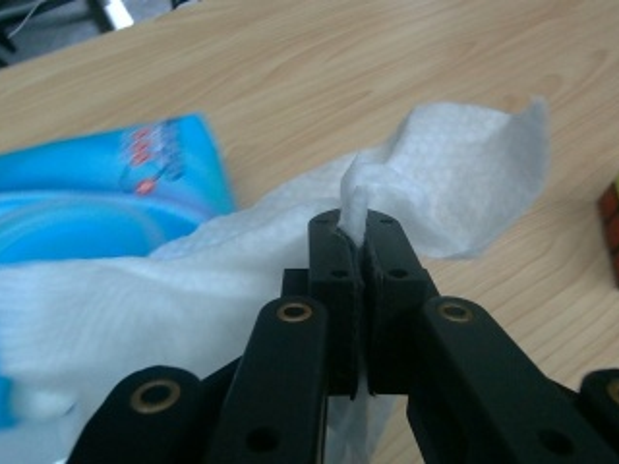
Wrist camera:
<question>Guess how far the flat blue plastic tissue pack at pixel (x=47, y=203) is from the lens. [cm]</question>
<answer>roughly 16.0 centimetres</answer>
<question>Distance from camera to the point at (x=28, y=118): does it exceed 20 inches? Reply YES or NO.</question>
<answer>NO</answer>
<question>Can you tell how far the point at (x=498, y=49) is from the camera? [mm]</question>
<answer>roughly 310 millimetres</answer>
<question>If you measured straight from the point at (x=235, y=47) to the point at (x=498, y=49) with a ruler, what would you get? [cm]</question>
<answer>roughly 20.1 centimetres</answer>
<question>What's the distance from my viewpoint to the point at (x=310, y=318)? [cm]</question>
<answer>roughly 7.0 centimetres</answer>
